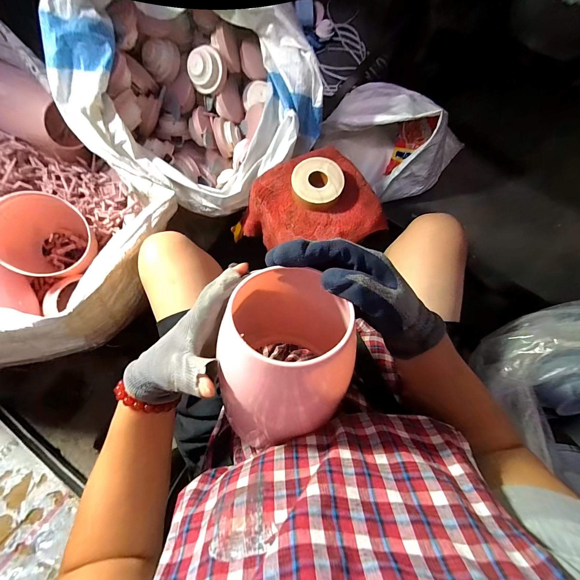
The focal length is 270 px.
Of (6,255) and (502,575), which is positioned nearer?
(502,575)

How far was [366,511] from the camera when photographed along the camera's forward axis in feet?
0.622

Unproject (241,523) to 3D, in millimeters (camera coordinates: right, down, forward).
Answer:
(-34, 165, 192)

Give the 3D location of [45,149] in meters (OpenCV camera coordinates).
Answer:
(-0.594, -0.342, 0.660)

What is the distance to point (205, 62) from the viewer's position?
21.91 inches

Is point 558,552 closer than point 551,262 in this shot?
Yes

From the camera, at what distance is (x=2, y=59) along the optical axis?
58.2 centimetres

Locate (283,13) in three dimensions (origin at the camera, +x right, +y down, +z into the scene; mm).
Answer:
(-13, -498, 489)

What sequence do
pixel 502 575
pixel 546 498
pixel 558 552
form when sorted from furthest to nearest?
1. pixel 546 498
2. pixel 558 552
3. pixel 502 575

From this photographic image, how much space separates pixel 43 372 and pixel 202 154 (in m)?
0.634

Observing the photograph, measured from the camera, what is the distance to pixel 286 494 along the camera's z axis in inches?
8.26

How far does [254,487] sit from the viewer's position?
0.214m

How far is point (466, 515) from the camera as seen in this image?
0.587 ft

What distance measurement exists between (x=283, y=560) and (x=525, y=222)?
150.7 centimetres

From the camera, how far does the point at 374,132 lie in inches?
37.12

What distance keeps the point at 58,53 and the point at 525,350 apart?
89.8cm

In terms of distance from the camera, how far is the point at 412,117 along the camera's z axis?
67.7cm

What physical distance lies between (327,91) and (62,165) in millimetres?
986

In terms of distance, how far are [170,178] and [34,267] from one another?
354 mm

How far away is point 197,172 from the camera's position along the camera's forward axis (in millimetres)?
628

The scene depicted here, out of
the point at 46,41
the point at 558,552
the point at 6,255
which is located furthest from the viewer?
the point at 6,255

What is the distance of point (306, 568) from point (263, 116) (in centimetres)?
69.7

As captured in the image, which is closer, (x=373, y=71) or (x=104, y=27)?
(x=104, y=27)
